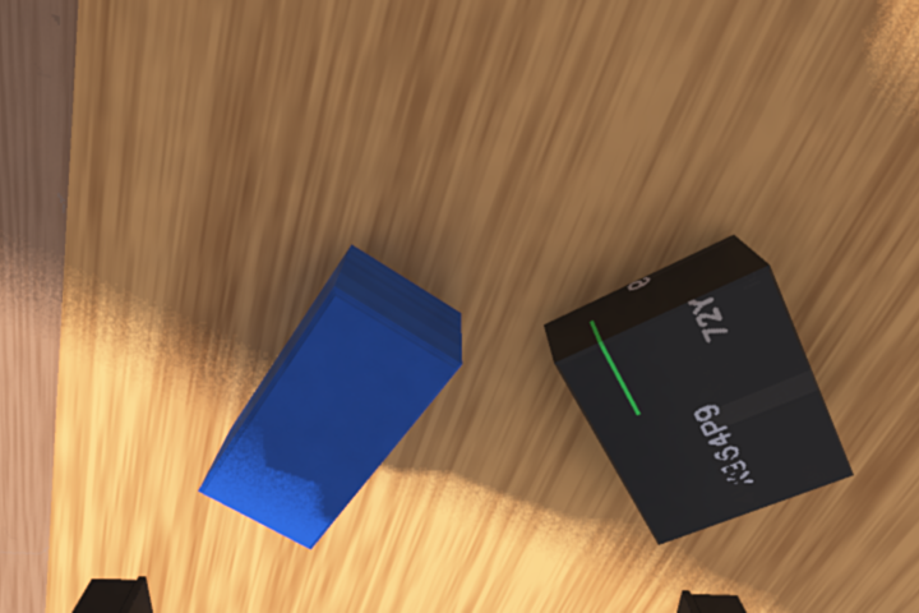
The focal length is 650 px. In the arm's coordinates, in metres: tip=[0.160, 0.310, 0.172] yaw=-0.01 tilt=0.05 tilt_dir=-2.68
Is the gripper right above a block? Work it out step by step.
Block: at (336, 400)
Where the gripper would land: (428, 368)
Offset right in the picture ≈ -0.020 m
Offset up in the picture ≈ 0.008 m, after correcting for the viewing angle (in raw pixels, the point is below the landing spot)
Picture right, in the arm's axes = (cos(yaw), sin(yaw)) = (cos(-0.01), sin(-0.01)) = (1.000, -0.010)
Picture up, in the arm's axes = (-sin(yaw), cos(yaw)) = (0.010, 1.000)
Move = offset right × picture right + offset up × picture up = -0.020 × (1.000, -0.010) + 0.008 × (0.010, 1.000) = (-0.020, 0.008) m
New position = tip + move = (0.160, 0.310) + (-0.020, 0.008) = (0.140, 0.318) m
Length of the move = √((-0.020)² + 0.008²) = 0.022 m
Lined up (within 0.02 m)? 0.022 ≥ 0.02, so no
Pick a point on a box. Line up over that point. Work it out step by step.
Box: at (700, 391)
Where the gripper would land: (428, 368)
Offset right in the picture ≈ 0.065 m
Offset up in the picture ≈ 0.010 m, after correcting for the viewing angle (in raw pixels, the point is below the landing spot)
Picture right, in the arm's axes = (cos(yaw), sin(yaw)) = (cos(-0.01), sin(-0.01)) = (1.000, -0.010)
Picture up, in the arm's axes = (-sin(yaw), cos(yaw)) = (0.010, 1.000)
Move = offset right × picture right + offset up × picture up = 0.065 × (1.000, -0.010) + 0.010 × (0.010, 1.000) = (0.065, 0.009) m
New position = tip + move = (0.160, 0.310) + (0.065, 0.009) = (0.225, 0.319) m
Length of the move = √(0.065² + 0.009²) = 0.066 m
Lined up already (within 0.02 m)? 0.066 ≥ 0.02, so no
